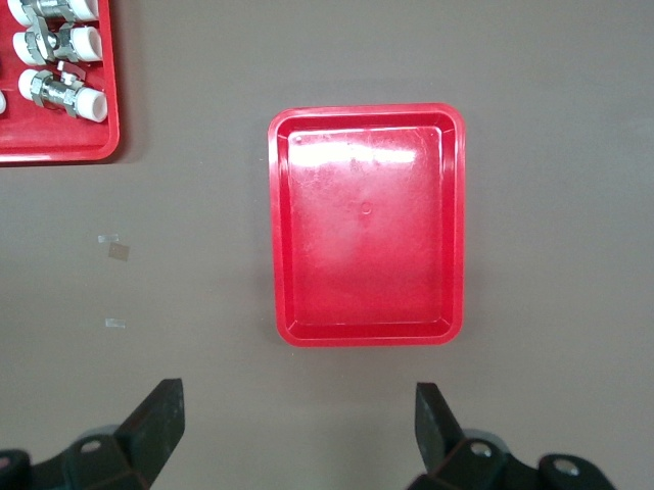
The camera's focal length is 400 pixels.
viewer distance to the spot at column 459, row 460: 4.0 inches
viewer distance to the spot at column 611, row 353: 22.9 inches
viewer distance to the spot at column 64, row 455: 4.1 inches
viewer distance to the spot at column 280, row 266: 21.8 inches
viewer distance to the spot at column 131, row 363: 24.1 inches
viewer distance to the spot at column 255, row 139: 22.1 inches
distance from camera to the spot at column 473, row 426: 23.8 inches
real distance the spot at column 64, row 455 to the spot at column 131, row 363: 22.7 inches
